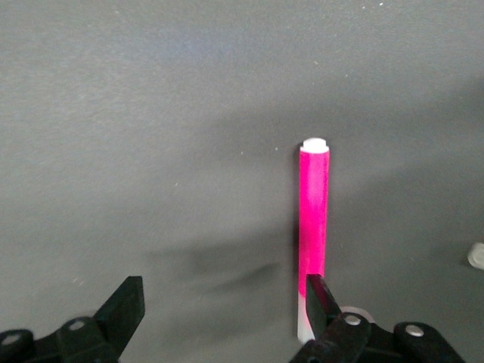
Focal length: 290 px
What would it take, sideways and vertically, for the arm to point at the pink marker at pixel (x=313, y=227)? Roughly is fine. Right 5cm, up 4cm.
